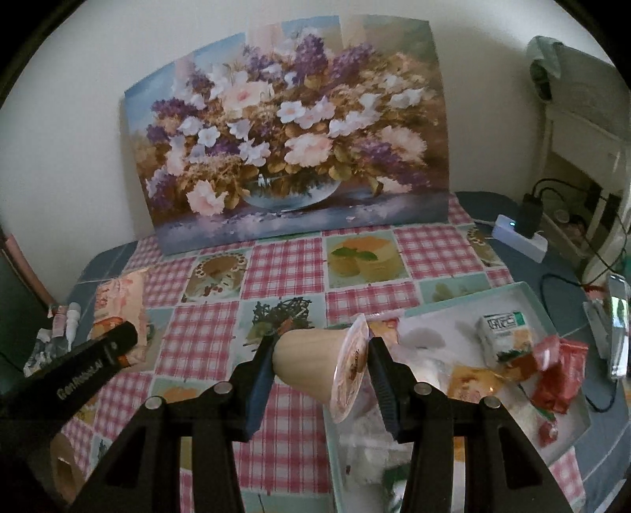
Q: How much further from the camera does the flower painting at column 292, row 134 appear to be than the point at column 502, row 289? In cm, please. No need to be exact.
A: 8 centimetres
Q: What depth does the camera see the point at column 217, row 307 at? In cm, please. No need to be exact.
A: 34 centimetres
Q: How much distance separates the camera from the point at column 116, row 349? In cm, please. No need to be exact.
A: 12 centimetres
Q: If I'm looking through this camera, how far away is the point at column 475, row 362? In cm, please. No need to be exact.
A: 22 centimetres
Q: Let me know the depth of the point at column 273, row 480. In cm, please. No need to be exact.
A: 17 centimetres
Q: How much distance separates the camera from the point at column 159, row 393? In cm, please. No need to be exact.
A: 25 centimetres
